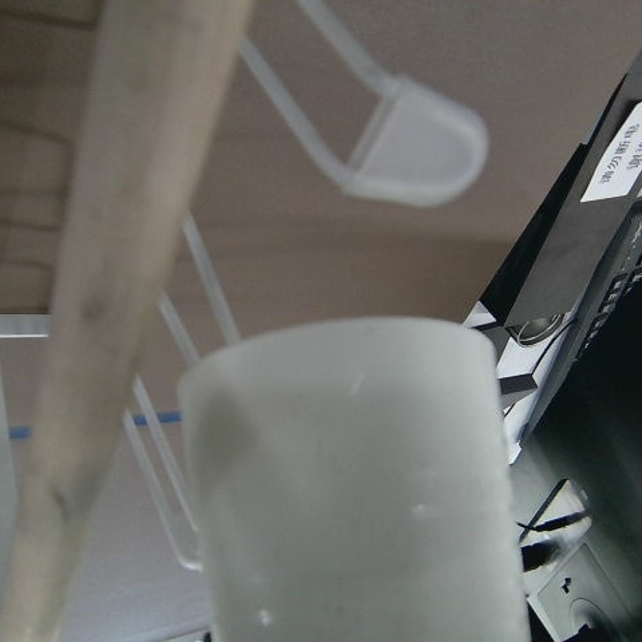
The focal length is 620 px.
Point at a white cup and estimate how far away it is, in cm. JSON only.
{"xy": [347, 475], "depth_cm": 11.2}
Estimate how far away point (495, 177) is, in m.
0.353
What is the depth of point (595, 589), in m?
0.516
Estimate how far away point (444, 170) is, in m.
0.109
